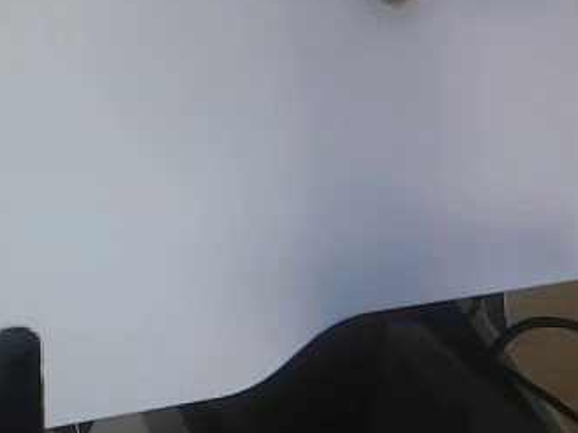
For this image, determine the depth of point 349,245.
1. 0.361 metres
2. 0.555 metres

1.

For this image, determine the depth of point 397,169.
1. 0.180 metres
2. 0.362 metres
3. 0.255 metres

2.

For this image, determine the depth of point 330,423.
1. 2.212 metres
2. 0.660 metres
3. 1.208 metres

2.

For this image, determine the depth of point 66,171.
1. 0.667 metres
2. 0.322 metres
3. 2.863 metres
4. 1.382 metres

2.

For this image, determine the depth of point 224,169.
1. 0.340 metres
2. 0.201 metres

1.

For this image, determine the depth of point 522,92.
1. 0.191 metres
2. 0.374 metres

2.

